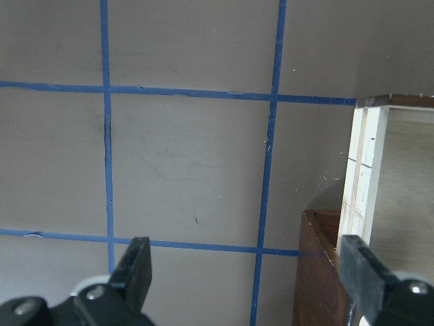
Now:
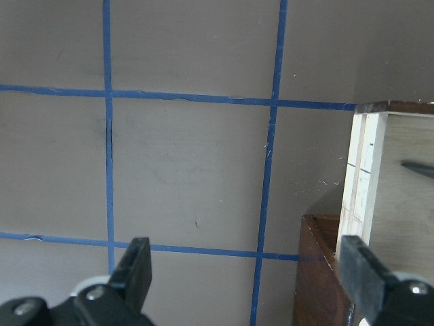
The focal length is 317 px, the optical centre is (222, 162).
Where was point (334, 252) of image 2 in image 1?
[335, 247]
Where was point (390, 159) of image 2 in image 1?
[391, 154]
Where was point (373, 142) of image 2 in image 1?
[374, 137]
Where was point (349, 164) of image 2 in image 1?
[350, 159]
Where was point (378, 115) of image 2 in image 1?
[379, 109]
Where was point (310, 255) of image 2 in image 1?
[310, 250]
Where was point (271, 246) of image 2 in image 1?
[271, 242]
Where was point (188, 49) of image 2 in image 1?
[187, 44]
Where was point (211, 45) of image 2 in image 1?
[210, 40]
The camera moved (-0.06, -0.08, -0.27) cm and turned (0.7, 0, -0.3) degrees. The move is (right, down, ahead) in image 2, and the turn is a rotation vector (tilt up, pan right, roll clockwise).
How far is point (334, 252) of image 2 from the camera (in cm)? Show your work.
Match in image 1: (335, 247)
Lens distortion: small
Without the rotation = (335, 247) rotated by (-0.7, 0, 0.3) degrees = (335, 252)
Parallax in x = 335 - 334 = 1 px, too small to triangulate
Depth ≈ 37.2 cm
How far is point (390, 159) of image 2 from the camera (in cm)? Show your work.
Match in image 1: (391, 154)
Lens distortion: small
Without the rotation = (391, 154) rotated by (-0.7, 0, 0.3) degrees = (391, 159)
Parallax in x = 391 - 390 = 1 px, too small to triangulate
Depth ≈ 34.7 cm
